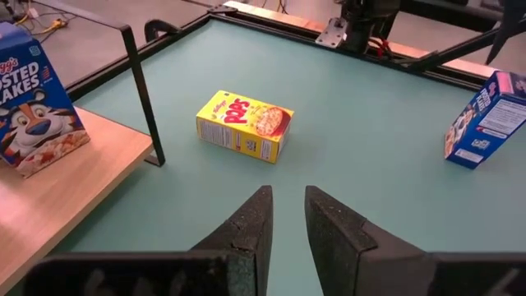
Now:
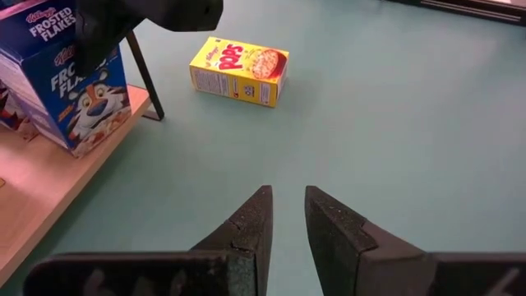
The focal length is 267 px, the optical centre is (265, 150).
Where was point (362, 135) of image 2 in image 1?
[361, 199]
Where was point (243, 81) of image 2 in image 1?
[246, 136]
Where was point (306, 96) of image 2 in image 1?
[307, 155]
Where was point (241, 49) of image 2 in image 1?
[247, 105]
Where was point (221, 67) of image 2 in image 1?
[226, 121]
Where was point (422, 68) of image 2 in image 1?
[422, 136]
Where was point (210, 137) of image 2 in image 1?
[208, 188]
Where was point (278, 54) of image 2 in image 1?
[282, 113]
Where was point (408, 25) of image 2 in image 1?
[410, 94]
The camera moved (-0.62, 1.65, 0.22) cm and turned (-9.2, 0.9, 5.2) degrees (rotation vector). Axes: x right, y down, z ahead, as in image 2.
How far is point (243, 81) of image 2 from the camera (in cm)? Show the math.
Match in image 1: (246, 136)
Lens distortion: small
Without the rotation = (246, 136) rotated by (9.2, -0.9, -5.2) degrees = (238, 94)
Shift in y = 94 - 81 = 13 px
Pixels from centre = 94 - 150 = -56 px
Depth = (focal length * move down - pixels from centre * move ahead) / shift = (267 * 1.65 - (-56) * 0.22) / 13 = (440.55 - (-12.32)) / 13 = 452.87 / 13 = 34.8 cm
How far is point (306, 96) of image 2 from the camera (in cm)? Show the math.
Match in image 1: (307, 155)
Lens distortion: small
Without the rotation = (307, 155) rotated by (9.2, -0.9, -5.2) degrees = (301, 108)
Shift in y = 108 - 96 = 12 px
Pixels from centre = 108 - 150 = -42 px
Depth = (focal length * move down - pixels from centre * move ahead) / shift = (267 * 1.65 - (-42) * 0.22) / 12 = (440.55 - (-9.24)) / 12 = 449.79 / 12 = 37.5 cm
